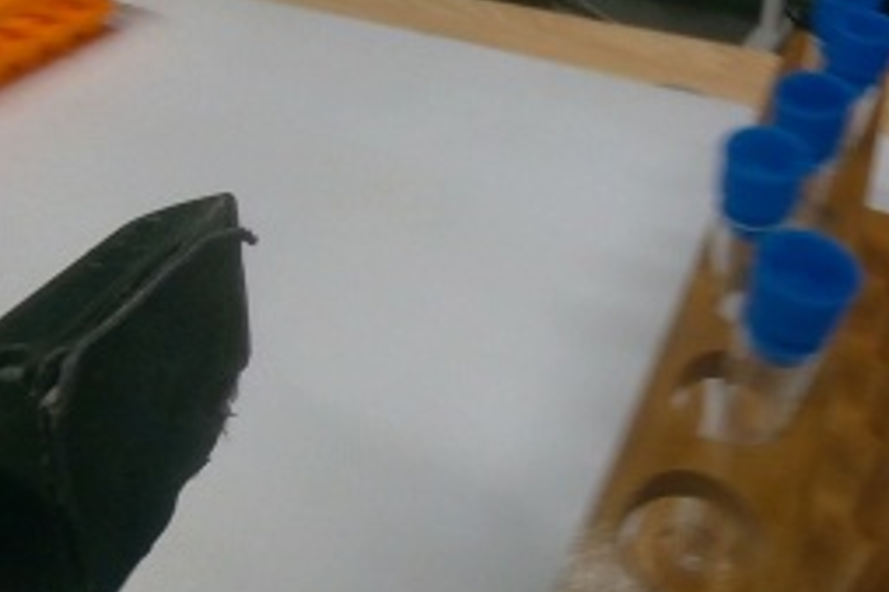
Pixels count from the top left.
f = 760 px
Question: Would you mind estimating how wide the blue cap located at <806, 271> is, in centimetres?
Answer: 1.5

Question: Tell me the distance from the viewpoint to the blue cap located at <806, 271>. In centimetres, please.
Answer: 12.6

